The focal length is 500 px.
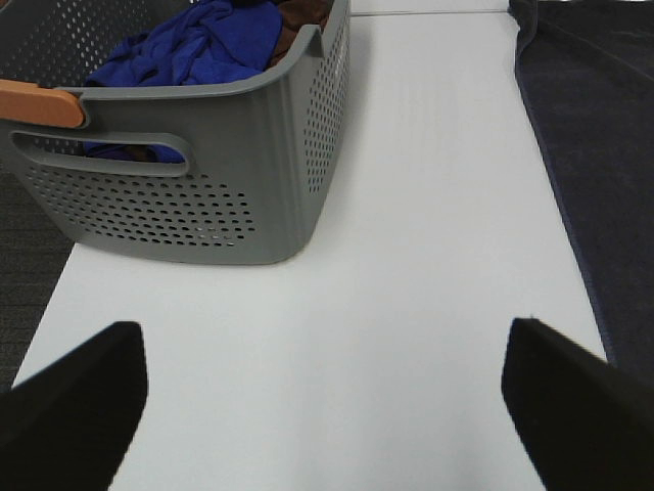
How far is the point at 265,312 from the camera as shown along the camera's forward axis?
40.2cm

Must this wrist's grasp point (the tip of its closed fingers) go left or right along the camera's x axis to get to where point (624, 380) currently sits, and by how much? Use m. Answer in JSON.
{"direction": "right", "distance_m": 0.053}

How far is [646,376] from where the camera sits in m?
0.352

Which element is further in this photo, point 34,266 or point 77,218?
point 34,266

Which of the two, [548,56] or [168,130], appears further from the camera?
[548,56]

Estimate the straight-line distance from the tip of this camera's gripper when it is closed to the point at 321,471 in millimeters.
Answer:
243

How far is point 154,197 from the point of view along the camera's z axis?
36.0cm

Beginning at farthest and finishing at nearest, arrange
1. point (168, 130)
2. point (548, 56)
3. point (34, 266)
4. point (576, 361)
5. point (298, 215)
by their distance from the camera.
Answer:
point (34, 266) > point (548, 56) > point (298, 215) > point (168, 130) > point (576, 361)

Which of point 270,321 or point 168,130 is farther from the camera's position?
point 270,321

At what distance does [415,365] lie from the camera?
0.367 meters

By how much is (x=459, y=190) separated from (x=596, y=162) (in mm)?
135

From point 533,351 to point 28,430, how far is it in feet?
0.305

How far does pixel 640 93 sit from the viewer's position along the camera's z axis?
54.2 cm

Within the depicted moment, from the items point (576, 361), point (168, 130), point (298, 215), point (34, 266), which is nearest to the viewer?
point (576, 361)

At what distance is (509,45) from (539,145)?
0.180m

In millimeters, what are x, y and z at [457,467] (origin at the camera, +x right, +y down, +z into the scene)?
(84, 156, 324)

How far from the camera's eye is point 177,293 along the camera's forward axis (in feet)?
1.373

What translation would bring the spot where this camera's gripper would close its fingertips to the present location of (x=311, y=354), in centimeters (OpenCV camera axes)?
(-1.0, 6.6, 25.7)

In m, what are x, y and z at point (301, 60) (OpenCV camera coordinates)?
(-0.014, -0.100, 0.313)

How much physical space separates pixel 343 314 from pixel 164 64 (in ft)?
1.064

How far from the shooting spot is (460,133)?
522 millimetres

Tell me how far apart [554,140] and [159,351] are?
41.4 cm

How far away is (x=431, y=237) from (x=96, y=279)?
0.949ft

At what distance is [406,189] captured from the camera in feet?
1.563

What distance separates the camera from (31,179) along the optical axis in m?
0.372

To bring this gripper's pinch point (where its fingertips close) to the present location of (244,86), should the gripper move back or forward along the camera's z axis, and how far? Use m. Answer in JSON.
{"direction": "forward", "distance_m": 0.152}

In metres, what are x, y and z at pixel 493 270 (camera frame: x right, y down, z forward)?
(0.138, 0.039, 0.415)
